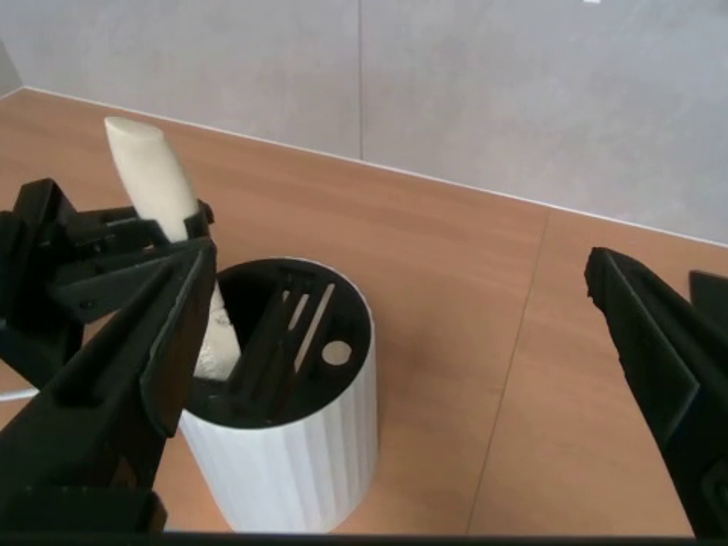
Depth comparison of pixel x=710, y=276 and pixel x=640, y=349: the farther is pixel x=710, y=276.
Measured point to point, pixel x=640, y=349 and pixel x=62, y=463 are 10.4 centimetres apart.
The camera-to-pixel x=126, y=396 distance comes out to 8.0 centimetres.
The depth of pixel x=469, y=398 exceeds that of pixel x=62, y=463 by 46.9 centimetres.
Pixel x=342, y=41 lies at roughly 72.0 centimetres from the camera.
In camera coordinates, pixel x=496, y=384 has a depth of 54.9 centimetres.
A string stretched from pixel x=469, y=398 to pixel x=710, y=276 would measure 38.8 centimetres.
